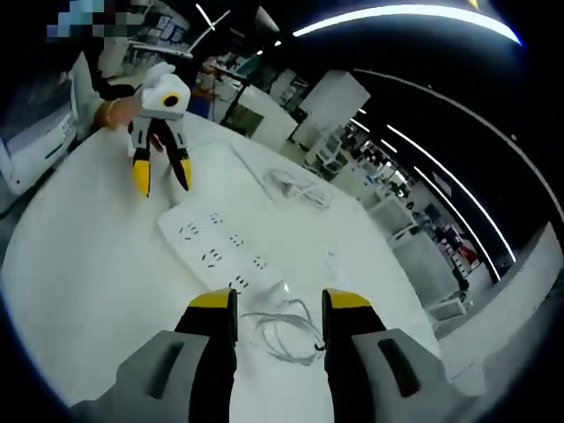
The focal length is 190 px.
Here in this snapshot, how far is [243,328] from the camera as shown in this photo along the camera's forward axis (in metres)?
0.186

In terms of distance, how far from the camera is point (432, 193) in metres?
3.526

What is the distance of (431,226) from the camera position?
3.392 metres

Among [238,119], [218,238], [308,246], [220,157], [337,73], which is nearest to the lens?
[218,238]

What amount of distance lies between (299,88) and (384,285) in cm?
553.3

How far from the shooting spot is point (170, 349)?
4.6cm

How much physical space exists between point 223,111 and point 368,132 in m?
4.438

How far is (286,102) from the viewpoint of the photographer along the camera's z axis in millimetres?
4749

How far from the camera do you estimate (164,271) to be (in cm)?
18.0

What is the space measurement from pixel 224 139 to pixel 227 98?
1509 millimetres

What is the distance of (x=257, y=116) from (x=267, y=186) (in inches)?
68.92

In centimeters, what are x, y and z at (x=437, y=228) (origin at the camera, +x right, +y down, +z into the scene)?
(370.2, 40.3, 324.7)

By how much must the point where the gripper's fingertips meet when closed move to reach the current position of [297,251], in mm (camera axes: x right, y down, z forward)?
(22, 24, 236)

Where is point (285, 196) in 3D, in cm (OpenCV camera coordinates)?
(1.1, -4.2, 50.2)

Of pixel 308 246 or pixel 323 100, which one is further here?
pixel 323 100

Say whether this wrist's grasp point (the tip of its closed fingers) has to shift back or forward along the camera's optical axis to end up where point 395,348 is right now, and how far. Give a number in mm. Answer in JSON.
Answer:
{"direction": "back", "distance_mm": 83}

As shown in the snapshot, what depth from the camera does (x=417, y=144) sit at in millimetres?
3705

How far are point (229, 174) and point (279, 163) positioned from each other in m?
0.297

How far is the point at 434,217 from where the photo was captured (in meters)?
3.373

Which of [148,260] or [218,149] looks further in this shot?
[218,149]

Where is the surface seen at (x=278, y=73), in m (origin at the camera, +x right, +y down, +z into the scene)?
(-0.080, -3.938, 4.263)

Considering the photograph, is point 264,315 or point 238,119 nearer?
point 264,315

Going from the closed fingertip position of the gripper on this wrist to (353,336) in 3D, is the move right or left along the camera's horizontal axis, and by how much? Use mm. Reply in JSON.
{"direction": "right", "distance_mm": 18}

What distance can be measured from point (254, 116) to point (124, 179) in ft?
6.436

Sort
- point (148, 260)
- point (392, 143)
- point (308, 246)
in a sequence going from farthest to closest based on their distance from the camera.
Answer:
point (392, 143)
point (308, 246)
point (148, 260)

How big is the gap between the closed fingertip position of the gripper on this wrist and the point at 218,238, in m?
0.139

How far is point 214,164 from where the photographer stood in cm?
40.5
